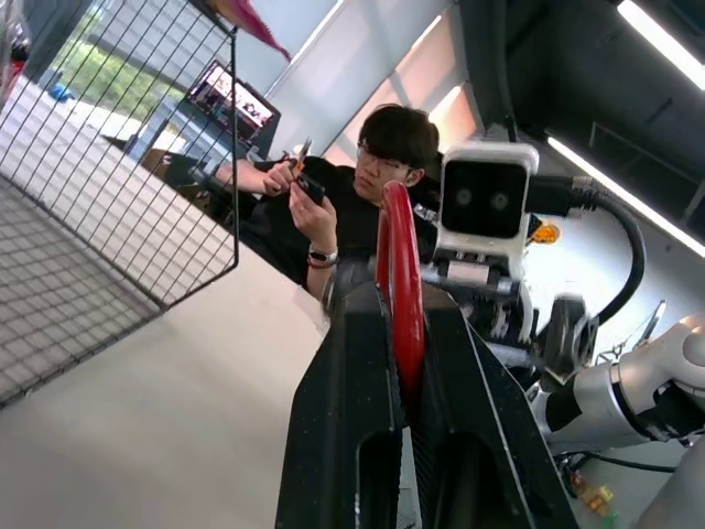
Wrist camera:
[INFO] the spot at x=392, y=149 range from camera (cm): 99.4
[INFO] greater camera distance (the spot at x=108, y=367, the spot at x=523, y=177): spot at x=108, y=367
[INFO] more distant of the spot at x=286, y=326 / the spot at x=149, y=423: spot at x=286, y=326
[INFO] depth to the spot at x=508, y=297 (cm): 20.0
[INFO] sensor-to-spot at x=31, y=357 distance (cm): 22.9
